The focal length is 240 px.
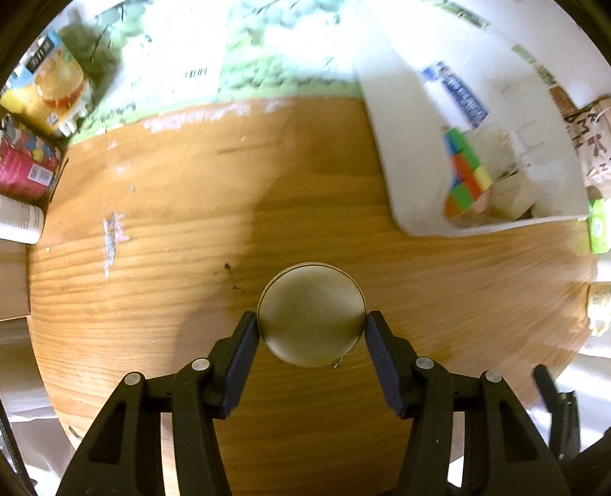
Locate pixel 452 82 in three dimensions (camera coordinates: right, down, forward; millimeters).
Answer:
(153, -176, 177)

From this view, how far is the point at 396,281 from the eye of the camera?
191mm

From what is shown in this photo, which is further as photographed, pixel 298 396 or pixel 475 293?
pixel 475 293

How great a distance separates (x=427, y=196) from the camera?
0.427 ft

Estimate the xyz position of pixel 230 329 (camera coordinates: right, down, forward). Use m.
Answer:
(-0.057, 0.062, 0.172)

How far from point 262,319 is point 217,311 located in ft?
0.262

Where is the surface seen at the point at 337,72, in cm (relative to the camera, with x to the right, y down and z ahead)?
(3.1, -17.8, 19.9)

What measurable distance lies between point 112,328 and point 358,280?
0.221 m

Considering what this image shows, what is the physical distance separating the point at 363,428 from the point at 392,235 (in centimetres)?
18.1

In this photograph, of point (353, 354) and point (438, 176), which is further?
point (353, 354)

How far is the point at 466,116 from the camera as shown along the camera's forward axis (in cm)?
17.6

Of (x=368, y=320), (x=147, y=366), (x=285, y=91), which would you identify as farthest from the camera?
(x=285, y=91)

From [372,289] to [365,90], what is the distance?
17.5 centimetres

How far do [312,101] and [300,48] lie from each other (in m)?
0.081

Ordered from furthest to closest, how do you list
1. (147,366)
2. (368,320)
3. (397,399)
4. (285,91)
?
(285,91) → (147,366) → (368,320) → (397,399)

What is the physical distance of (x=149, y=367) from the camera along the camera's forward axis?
160 millimetres

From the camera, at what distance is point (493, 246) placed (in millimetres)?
209

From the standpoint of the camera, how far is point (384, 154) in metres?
0.174

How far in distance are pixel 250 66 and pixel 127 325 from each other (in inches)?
10.47

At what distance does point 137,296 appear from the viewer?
0.164m

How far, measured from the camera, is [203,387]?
0.221ft

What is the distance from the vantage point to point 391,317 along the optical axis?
18.8cm

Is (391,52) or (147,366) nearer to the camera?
(391,52)
